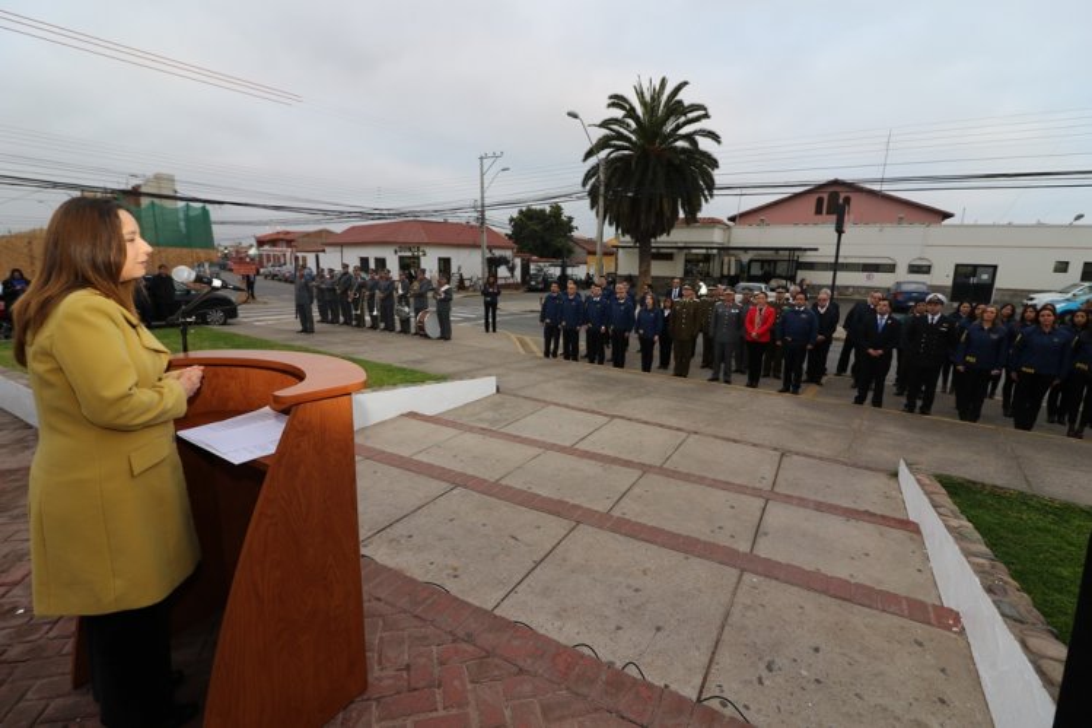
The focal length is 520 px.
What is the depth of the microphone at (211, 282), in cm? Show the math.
Opposite edges: (173, 268), (238, 291)
Real size across the line of sight: about 32.9 cm
Apparent size = sqrt((238 - 173)^2 + (291 - 268)^2) = 69 px
Depth = focal length * real size / apparent size = 520 * 32.9 / 69 = 247.9 cm
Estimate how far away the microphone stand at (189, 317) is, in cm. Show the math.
Opposite edges: (211, 285), (183, 353)
Real size across the line of sight: about 35.4 cm
Apparent size = sqrt((211 - 183)^2 + (353 - 285)^2) = 74 px
Depth = focal length * real size / apparent size = 520 * 35.4 / 74 = 248.8 cm
